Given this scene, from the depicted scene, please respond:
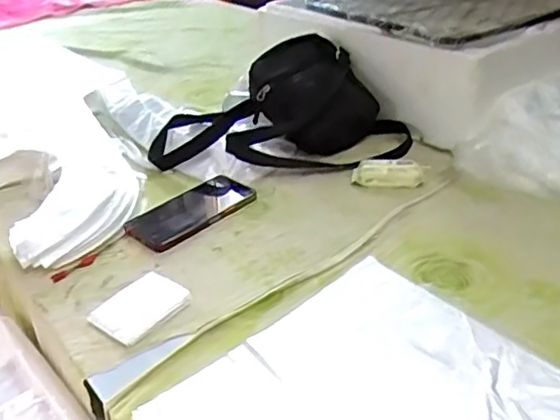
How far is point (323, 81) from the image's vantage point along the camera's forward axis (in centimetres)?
89.6

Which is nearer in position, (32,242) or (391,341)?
(391,341)

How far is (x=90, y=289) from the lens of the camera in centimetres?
64.5

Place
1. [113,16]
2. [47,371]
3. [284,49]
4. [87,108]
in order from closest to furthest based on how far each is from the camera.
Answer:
[47,371]
[284,49]
[87,108]
[113,16]

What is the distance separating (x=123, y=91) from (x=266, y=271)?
59.5 cm

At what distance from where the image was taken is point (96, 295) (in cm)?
63.4

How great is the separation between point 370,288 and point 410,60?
0.391 meters

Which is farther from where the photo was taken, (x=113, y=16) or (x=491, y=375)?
(x=113, y=16)

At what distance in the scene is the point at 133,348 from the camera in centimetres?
55.8

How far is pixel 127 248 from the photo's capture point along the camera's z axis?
0.702 meters

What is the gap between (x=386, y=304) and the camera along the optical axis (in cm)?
59.0

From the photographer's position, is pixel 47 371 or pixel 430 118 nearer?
pixel 47 371

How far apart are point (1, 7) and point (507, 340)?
5.874ft

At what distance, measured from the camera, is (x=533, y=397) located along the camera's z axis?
487 millimetres

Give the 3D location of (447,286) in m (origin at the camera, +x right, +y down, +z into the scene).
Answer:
(0.175, 0.080, 0.611)

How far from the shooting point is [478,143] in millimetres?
778

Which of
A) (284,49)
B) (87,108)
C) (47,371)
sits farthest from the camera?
(87,108)

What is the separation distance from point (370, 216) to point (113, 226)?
0.320m

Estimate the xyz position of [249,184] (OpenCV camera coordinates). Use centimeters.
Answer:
(-4.2, -3.5, 81.2)

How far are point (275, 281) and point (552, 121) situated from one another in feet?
1.475

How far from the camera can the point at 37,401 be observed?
604 mm

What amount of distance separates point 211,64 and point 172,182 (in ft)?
1.551

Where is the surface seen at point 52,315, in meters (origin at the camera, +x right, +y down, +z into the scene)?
(-0.238, 0.110, 0.610)
